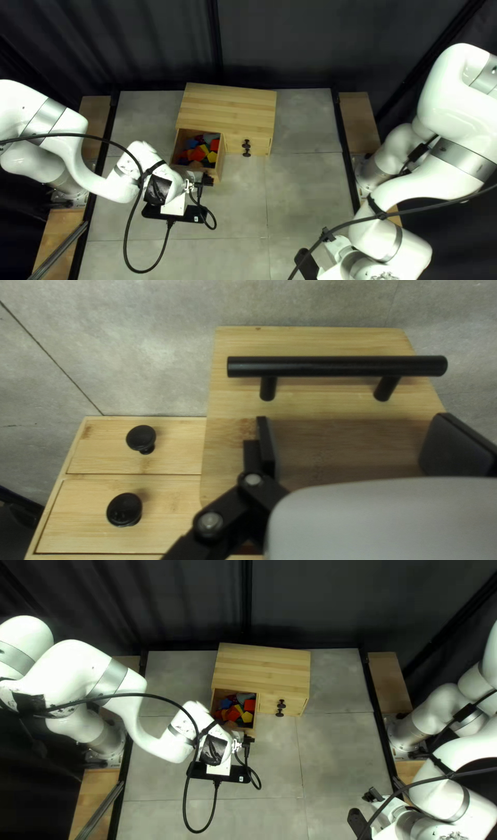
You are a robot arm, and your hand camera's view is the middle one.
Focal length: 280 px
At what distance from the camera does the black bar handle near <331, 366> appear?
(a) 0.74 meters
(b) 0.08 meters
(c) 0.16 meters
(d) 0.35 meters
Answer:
c
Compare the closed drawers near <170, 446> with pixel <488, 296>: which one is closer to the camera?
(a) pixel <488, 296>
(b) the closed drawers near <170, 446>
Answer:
a
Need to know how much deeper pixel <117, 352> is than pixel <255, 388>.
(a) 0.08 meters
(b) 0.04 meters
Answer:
a
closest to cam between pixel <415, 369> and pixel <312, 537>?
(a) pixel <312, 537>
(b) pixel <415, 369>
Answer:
a
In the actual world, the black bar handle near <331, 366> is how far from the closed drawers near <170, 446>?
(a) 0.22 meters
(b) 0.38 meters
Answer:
a
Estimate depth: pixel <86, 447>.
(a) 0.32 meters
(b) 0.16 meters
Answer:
a
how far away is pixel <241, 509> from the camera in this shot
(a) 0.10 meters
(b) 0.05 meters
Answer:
a
